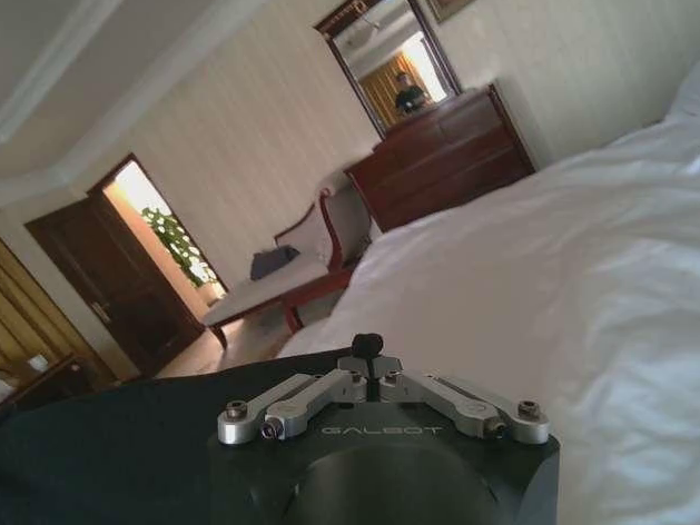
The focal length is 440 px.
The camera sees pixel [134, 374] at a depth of 466.3 cm.
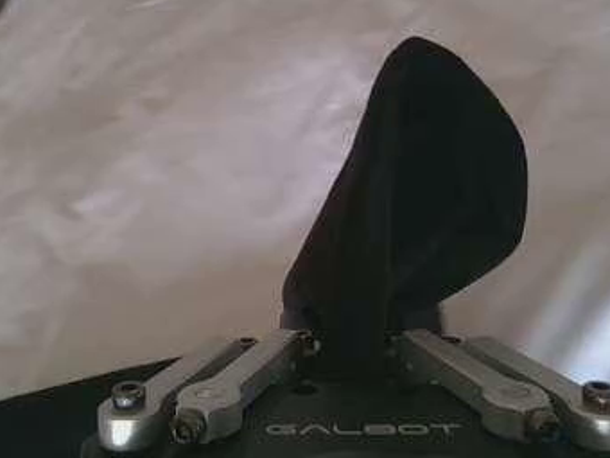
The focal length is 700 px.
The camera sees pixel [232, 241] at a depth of 50.8 cm.
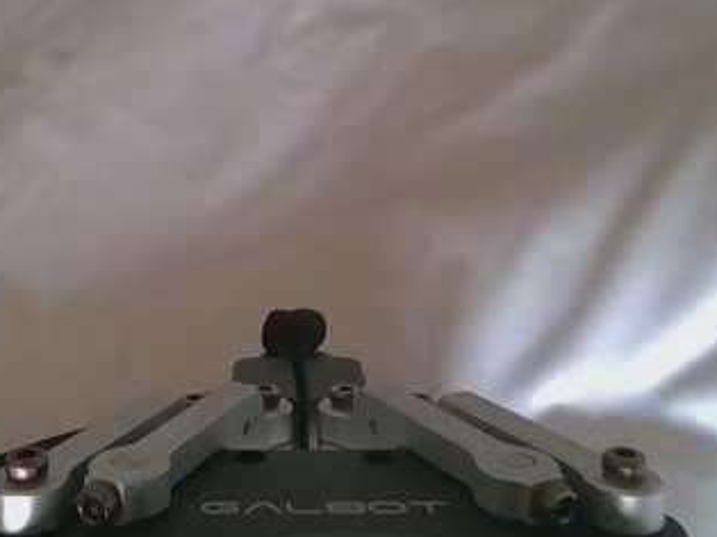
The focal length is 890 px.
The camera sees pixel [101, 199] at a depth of 44.8 cm.
